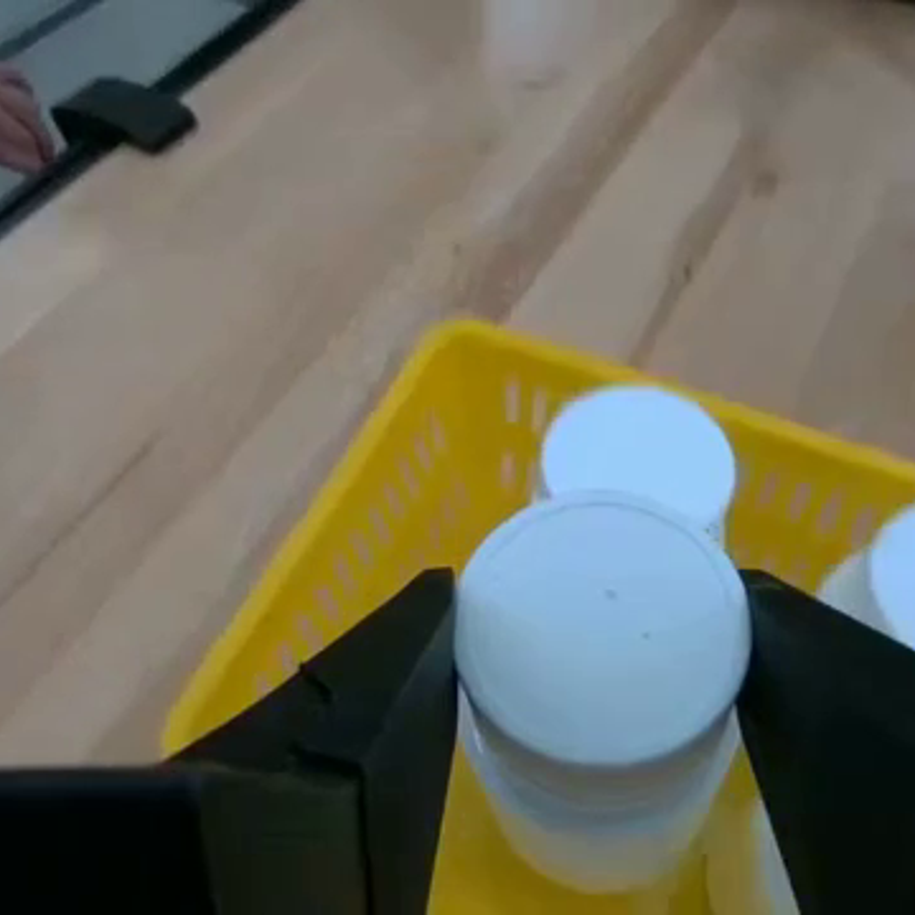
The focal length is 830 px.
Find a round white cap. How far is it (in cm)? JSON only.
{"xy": [598, 598], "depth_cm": 10.3}
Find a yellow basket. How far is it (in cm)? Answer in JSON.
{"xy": [430, 481], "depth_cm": 19.7}
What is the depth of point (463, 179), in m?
0.31
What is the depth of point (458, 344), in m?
0.19
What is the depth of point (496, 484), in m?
0.22
